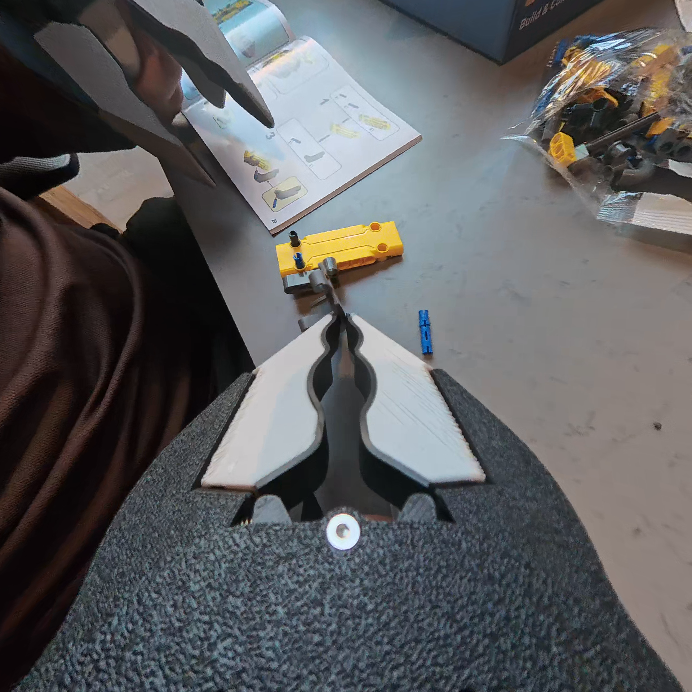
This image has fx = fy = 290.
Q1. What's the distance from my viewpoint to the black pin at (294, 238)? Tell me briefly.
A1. 16 cm from the camera.

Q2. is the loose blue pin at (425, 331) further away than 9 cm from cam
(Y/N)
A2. Y

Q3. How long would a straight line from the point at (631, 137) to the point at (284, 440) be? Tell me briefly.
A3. Somewhere around 24 cm.

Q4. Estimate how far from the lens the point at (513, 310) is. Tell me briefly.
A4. About 15 cm from the camera.

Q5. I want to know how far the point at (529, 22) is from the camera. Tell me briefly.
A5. I'd say 20 cm.

